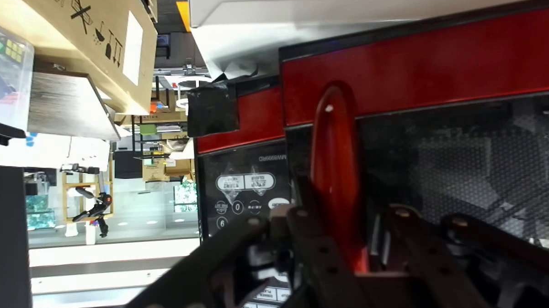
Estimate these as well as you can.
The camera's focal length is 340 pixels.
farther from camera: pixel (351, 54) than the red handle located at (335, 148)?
yep
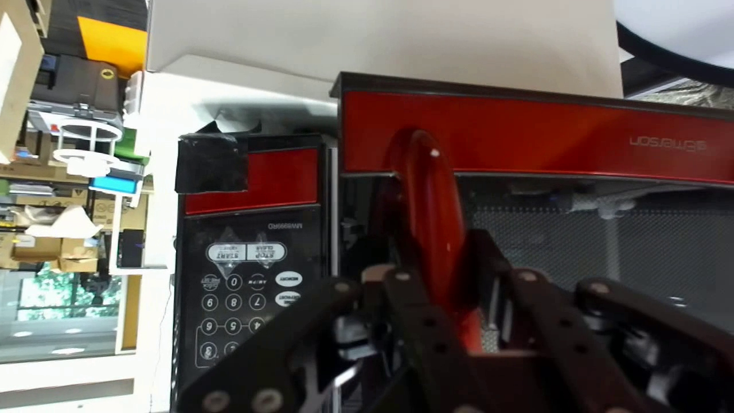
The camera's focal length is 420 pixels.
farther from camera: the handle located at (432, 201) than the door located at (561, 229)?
nope
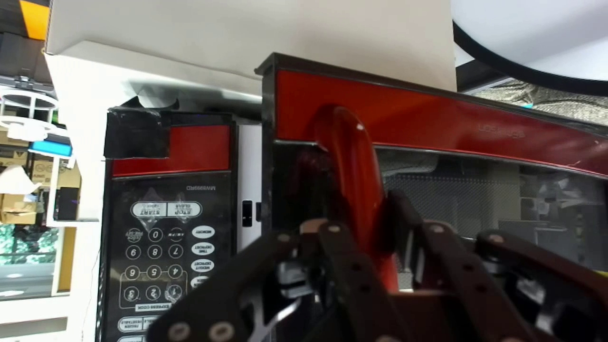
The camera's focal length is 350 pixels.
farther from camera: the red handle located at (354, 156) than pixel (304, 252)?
yep
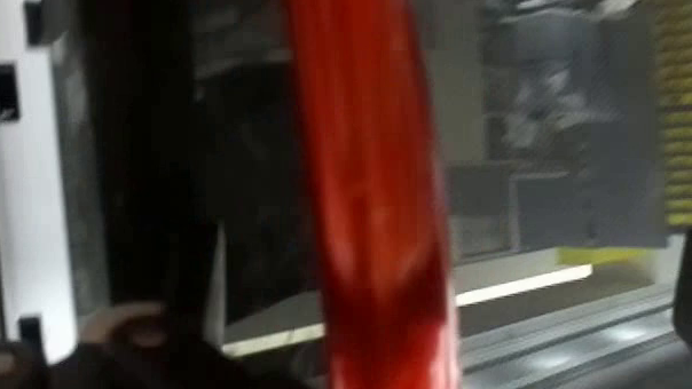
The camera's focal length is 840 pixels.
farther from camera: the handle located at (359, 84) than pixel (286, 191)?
nope
